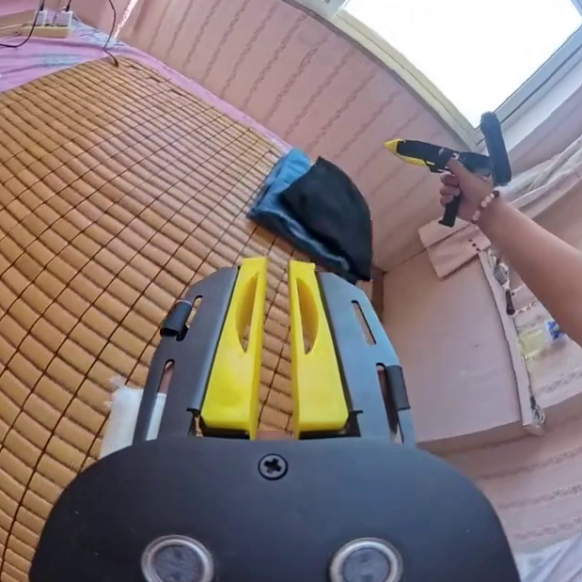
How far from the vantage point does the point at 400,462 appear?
5.1 cm

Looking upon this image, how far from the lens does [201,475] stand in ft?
0.155

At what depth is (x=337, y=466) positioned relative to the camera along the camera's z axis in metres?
0.050

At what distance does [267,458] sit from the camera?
52 mm

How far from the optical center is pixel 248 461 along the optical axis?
51 millimetres

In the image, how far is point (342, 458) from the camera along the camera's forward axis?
0.052 m

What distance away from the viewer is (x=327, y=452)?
2.09 inches
